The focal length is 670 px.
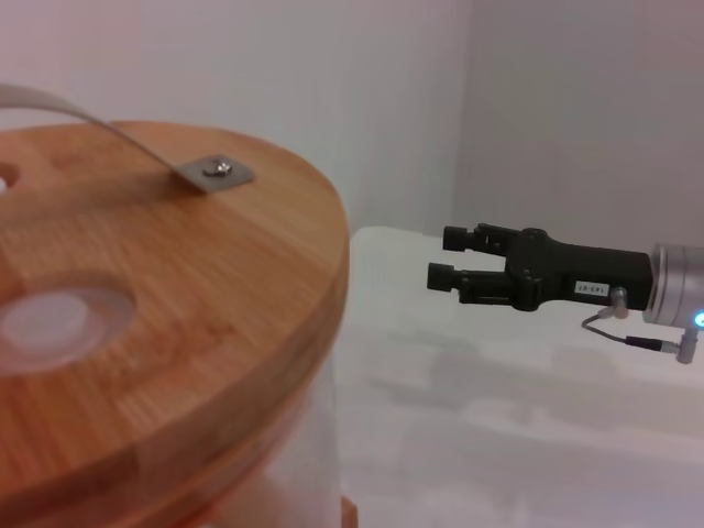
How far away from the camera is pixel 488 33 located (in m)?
0.95

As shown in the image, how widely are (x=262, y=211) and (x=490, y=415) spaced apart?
1.622ft

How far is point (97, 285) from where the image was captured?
0.412 ft

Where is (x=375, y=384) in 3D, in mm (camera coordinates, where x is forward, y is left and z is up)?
(632, -29, -112)

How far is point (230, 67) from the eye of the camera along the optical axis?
556 millimetres

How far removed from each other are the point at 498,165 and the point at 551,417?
53.2cm

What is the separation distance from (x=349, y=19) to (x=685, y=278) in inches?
15.96

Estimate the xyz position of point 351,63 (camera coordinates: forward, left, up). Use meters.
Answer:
(0.731, -0.007, 0.221)

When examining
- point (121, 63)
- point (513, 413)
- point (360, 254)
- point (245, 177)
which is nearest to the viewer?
point (245, 177)

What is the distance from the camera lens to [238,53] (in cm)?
55.9

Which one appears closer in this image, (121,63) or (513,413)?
(121,63)

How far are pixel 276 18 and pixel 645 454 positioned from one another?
47.9 centimetres

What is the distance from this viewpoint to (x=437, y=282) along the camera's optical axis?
20.84 inches

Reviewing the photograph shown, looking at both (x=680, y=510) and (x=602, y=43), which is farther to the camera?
(x=602, y=43)

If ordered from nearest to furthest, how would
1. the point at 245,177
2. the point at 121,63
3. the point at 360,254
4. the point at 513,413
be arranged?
the point at 245,177, the point at 121,63, the point at 513,413, the point at 360,254

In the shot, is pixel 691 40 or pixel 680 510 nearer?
pixel 680 510

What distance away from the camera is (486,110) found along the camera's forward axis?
1004 millimetres

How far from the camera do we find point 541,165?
1.01 metres

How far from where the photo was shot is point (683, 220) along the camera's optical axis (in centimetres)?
96.1

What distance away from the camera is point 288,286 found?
124 mm

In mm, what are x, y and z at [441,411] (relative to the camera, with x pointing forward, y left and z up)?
(602, -87, -131)

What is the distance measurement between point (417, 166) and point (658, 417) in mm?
514

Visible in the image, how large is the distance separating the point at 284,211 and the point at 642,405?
1.838 ft
